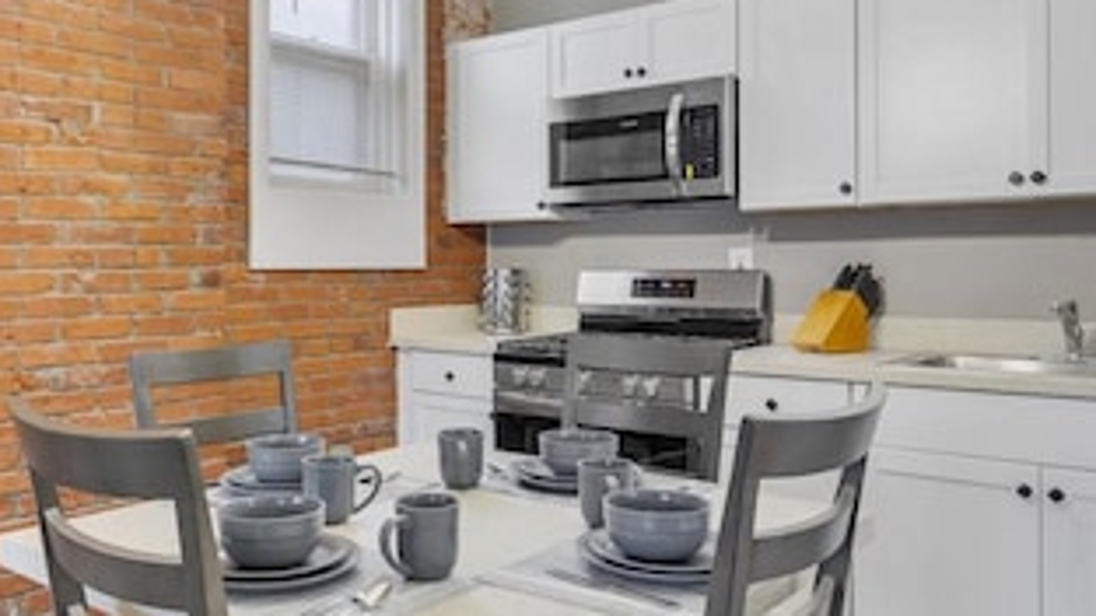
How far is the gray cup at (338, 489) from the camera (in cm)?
159.7
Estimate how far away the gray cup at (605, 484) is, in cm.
155.2
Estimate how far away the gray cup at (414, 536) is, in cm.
130.6
